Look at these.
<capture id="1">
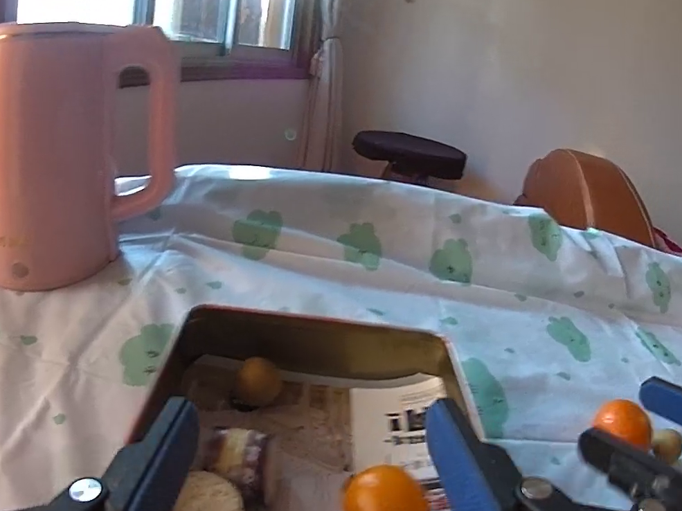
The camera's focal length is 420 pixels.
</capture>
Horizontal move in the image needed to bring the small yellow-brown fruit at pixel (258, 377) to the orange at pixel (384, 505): right.
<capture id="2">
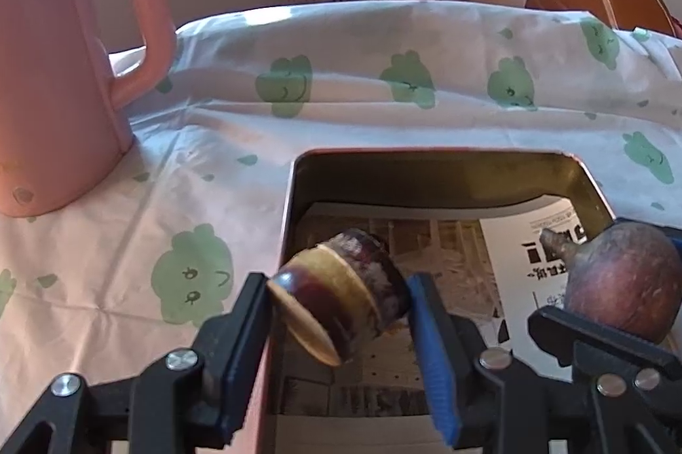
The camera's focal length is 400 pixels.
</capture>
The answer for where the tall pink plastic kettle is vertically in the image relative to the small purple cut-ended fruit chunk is up.
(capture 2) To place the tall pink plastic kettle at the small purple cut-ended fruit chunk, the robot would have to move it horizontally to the right in the image.
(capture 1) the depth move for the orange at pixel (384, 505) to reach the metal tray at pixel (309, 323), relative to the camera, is farther
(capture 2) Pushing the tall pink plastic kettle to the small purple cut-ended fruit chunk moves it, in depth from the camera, closer
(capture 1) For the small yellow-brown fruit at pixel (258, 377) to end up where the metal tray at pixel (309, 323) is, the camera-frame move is 1.1 inches right, 1.1 inches up and 0.6 inches forward.
